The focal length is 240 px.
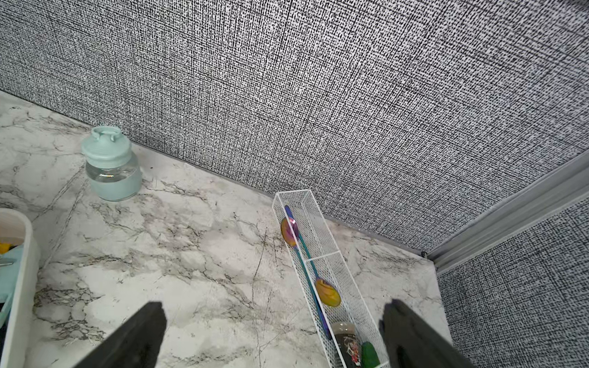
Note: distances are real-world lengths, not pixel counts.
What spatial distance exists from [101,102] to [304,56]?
18.17 inches

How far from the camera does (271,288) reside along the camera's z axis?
418 millimetres

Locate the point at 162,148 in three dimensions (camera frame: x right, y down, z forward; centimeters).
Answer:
(-31.9, -8.1, 54.2)

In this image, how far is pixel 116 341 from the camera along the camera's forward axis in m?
0.068

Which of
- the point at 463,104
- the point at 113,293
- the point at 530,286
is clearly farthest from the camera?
the point at 530,286

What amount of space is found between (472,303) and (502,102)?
374 mm

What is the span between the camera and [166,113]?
48.7 cm

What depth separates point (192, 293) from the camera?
1.205ft

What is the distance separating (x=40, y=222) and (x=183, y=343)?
30.0 cm

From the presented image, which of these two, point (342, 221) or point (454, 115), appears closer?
point (454, 115)

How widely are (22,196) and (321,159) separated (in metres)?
0.546

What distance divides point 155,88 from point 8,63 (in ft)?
1.140

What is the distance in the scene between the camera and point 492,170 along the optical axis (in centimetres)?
46.1

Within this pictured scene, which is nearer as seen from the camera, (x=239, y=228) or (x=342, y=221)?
(x=239, y=228)

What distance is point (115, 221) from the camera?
0.393 m

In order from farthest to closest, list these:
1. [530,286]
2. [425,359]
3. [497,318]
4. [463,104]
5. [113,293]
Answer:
[497,318] → [530,286] → [463,104] → [113,293] → [425,359]

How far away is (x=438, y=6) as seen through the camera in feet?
1.044

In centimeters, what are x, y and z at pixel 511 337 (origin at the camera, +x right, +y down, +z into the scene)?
(37.0, 24.7, 44.5)

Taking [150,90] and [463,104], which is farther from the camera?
[150,90]

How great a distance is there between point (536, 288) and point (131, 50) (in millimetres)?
809

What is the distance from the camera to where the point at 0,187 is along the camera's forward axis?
1.185ft

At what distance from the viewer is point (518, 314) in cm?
44.5

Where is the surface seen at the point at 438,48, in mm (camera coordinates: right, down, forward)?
(200, -178, 350)
